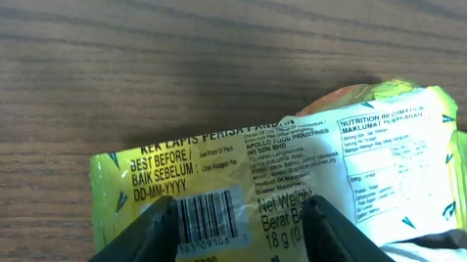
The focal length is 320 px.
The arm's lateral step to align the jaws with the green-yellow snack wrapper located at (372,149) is 45 millimetres right.
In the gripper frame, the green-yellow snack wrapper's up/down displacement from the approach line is 10 millimetres up.
